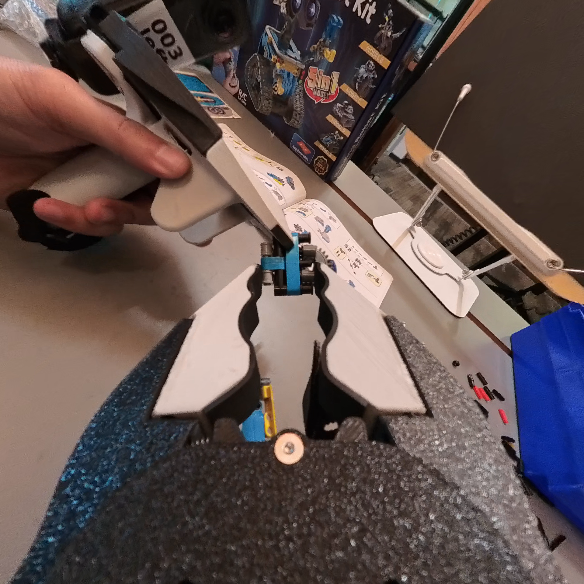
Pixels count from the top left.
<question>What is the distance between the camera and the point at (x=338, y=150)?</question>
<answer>It's 40.8 cm away.</answer>
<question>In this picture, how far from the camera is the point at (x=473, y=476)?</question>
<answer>5.1 cm, roughly.</answer>
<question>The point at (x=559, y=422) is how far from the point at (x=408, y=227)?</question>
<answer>Roughly 35.7 cm in a straight line.</answer>
